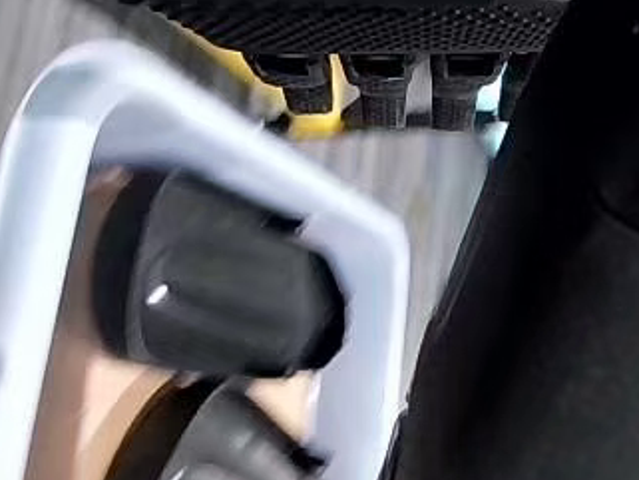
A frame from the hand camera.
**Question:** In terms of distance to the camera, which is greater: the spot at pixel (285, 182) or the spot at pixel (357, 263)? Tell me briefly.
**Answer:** The spot at pixel (357, 263).

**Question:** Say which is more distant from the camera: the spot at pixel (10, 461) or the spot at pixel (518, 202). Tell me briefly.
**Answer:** Probably the spot at pixel (10, 461).

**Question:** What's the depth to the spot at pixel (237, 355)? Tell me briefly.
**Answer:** About 18.9 in from the camera.

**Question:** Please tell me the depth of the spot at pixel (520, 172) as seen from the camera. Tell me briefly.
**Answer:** It's 3.0 in away.

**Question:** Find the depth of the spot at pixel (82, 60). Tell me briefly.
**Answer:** Estimated at 12.6 in.

